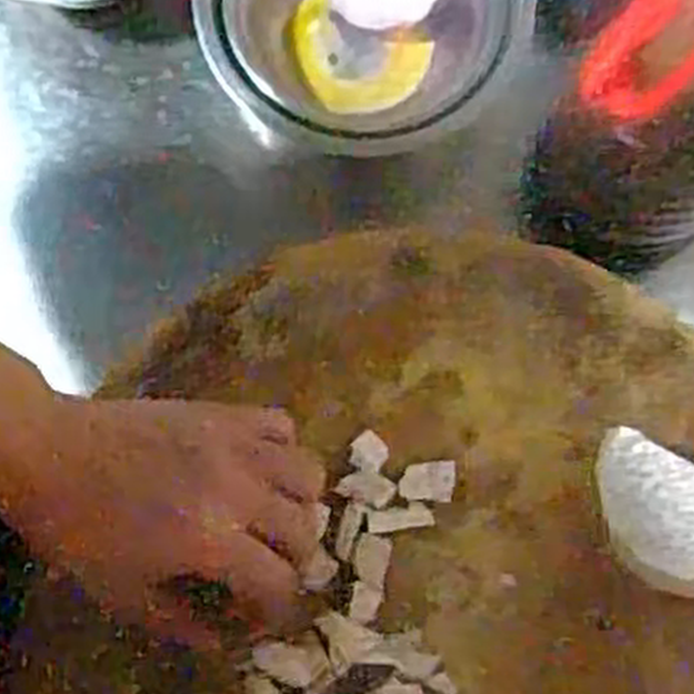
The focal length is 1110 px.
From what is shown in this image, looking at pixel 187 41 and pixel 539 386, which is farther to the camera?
pixel 187 41

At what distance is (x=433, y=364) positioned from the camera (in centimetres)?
56.3

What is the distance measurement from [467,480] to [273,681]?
136 millimetres

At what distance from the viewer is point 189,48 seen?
26.72 inches

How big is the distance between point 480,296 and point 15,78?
1.057 feet

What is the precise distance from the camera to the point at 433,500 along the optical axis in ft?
1.761

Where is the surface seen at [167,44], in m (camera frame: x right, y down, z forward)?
(-0.111, -0.186, 0.684)

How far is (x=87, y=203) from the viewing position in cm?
66.5

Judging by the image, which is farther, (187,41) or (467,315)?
(187,41)

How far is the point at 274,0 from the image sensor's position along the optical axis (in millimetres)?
700

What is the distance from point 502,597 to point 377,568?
0.068m

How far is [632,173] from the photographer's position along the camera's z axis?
0.562 metres

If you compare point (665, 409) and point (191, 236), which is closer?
point (665, 409)

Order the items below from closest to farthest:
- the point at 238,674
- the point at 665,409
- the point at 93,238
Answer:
1. the point at 238,674
2. the point at 665,409
3. the point at 93,238

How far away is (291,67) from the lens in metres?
0.711

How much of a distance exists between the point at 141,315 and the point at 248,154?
0.386 feet

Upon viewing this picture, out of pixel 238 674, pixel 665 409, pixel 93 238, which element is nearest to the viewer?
pixel 238 674

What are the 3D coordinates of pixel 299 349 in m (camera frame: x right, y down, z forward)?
(-0.025, 0.002, 0.556)

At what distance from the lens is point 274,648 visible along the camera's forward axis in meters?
0.509

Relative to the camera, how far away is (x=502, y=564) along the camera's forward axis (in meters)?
0.548

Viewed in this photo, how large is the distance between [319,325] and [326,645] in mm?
158

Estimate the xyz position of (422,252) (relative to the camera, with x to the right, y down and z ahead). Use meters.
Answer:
(0.038, -0.047, 0.571)

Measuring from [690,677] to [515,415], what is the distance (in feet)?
0.490
